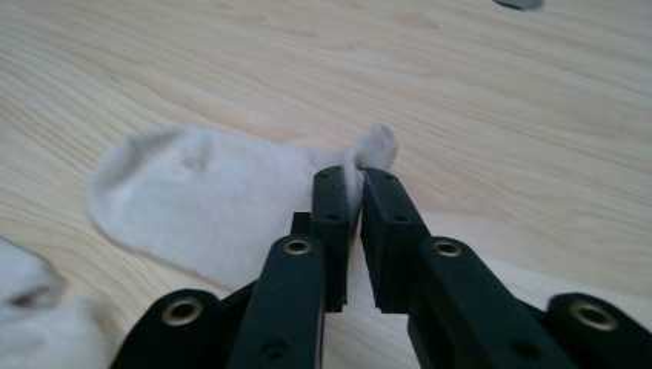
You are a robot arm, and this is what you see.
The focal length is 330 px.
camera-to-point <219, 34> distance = 255 mm
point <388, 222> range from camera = 74 mm
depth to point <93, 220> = 161 mm
